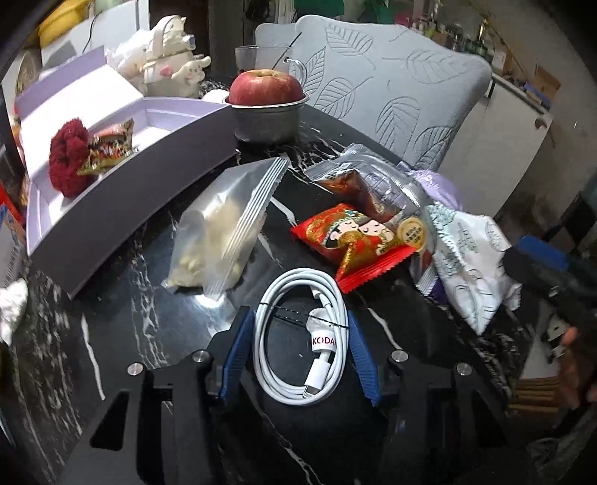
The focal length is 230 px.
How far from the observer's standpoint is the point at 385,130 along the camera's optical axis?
1.137ft

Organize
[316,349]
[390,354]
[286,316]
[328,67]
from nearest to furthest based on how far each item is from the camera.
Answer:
[390,354] → [316,349] → [286,316] → [328,67]

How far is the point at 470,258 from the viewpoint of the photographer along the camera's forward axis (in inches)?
4.39

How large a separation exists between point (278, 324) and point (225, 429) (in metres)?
0.069

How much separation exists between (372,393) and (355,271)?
0.215 feet

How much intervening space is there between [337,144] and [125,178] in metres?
0.224

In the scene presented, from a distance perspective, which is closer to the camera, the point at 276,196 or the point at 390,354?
the point at 390,354

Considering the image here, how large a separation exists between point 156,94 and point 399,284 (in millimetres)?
432

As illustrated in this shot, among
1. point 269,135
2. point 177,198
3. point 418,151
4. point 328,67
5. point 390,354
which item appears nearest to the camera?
point 390,354

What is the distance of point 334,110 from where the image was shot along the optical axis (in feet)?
1.306

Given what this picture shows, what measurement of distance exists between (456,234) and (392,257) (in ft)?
0.163

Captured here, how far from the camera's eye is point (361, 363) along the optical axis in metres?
0.085

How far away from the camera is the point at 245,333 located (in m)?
0.100

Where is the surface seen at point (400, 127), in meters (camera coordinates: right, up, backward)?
(0.179, 0.216, -0.326)

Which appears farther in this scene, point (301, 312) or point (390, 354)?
point (301, 312)

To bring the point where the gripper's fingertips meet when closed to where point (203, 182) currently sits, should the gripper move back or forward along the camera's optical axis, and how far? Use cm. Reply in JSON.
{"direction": "forward", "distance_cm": 6.3}

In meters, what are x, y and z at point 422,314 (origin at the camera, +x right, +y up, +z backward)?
(0.084, -0.041, -0.133)

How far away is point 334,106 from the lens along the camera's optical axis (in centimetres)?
39.4

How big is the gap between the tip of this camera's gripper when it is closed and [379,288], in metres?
0.057

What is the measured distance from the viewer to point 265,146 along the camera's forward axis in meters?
0.231

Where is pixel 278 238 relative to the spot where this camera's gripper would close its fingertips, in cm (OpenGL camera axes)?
(-1.3, 4.4, -3.0)

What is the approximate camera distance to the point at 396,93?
30.8cm

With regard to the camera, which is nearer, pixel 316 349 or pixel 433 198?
pixel 316 349

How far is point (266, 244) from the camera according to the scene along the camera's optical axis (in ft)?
0.514

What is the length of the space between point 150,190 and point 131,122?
17.8 centimetres

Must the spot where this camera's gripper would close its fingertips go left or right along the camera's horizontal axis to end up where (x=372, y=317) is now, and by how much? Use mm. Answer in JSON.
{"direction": "right", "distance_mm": 46}

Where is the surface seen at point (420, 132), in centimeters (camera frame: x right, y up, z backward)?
(20.5, 20.1, -30.5)
